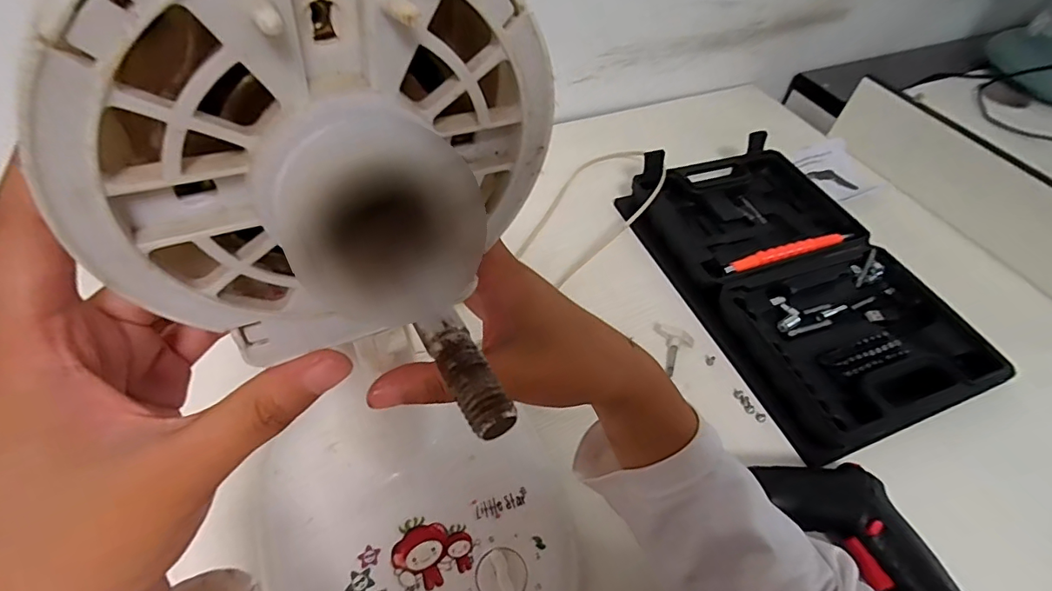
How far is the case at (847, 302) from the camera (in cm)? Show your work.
Opposite edges: (671, 168), (933, 415)
Actual span ≈ 37.7 cm
Span in pixels = √((933 - 671)² + (415 - 168)²) = 360 px
Focal length ≈ 500 px
Depth = focal length · actual span / span in pixels = 500 · 37.7 / 360 = 52.4 cm
